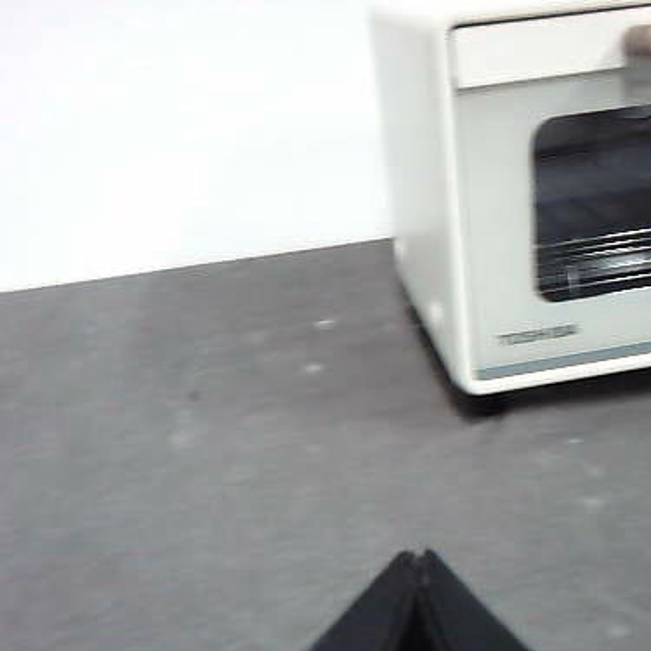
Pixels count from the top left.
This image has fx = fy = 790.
> What direction, left or right, puts the gripper in line with the oven at <582, 131>?
Right
> For the oven at <582, 131>, give the up-or-down offset from the gripper's boresight in the wrist image.
6.7 cm up
